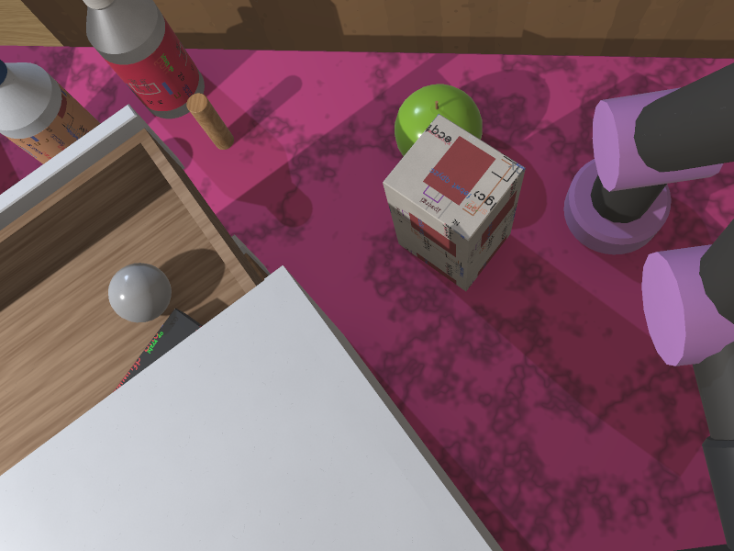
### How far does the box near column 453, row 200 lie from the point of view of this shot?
It's about 45.4 centimetres away.

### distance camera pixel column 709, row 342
Roughly 32.8 centimetres.

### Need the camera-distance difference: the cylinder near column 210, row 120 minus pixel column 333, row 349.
Something like 23.8 centimetres.

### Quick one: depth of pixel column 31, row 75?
Maybe 55.8 centimetres.

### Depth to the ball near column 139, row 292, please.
About 44.6 centimetres from the camera.

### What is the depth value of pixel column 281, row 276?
The camera is 37.5 centimetres from pixel column 281, row 276.

